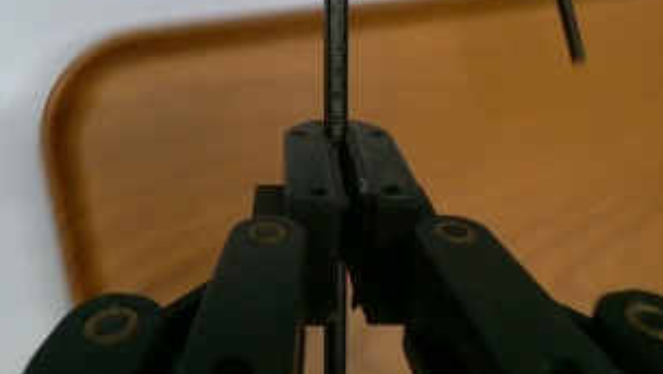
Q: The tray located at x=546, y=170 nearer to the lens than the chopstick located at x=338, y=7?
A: No.
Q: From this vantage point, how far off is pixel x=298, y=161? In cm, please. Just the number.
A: 8.7
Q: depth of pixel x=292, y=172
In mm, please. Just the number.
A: 84
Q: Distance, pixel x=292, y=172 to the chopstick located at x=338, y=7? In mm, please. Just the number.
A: 34
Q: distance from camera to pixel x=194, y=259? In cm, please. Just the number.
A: 14.9
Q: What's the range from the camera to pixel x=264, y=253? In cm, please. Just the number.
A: 6.7
